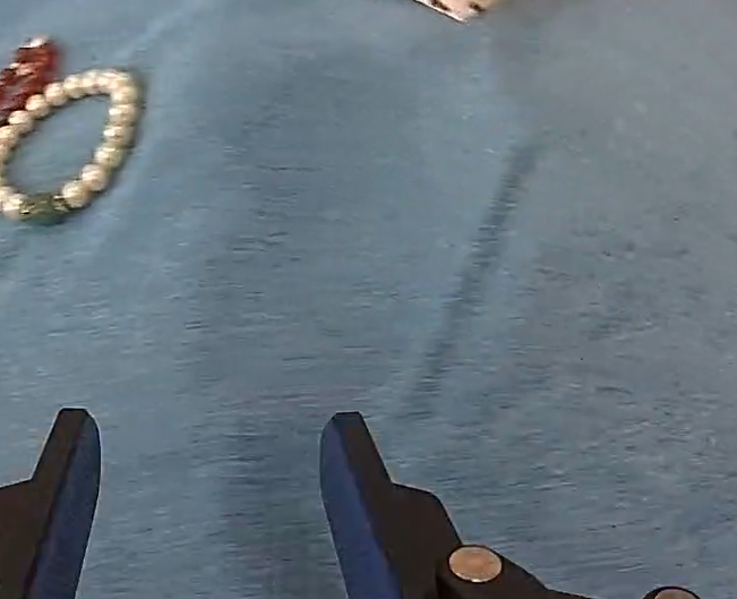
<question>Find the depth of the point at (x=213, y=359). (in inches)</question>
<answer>7.1</answer>
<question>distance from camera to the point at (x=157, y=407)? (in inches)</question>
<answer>7.0</answer>
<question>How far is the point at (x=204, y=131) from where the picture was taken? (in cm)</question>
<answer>21.7</answer>
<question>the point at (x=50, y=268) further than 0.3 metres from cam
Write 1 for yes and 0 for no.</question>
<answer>0</answer>
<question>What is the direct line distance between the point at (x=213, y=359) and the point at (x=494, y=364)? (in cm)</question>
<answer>7.3</answer>
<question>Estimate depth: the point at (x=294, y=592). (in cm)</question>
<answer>14.9</answer>
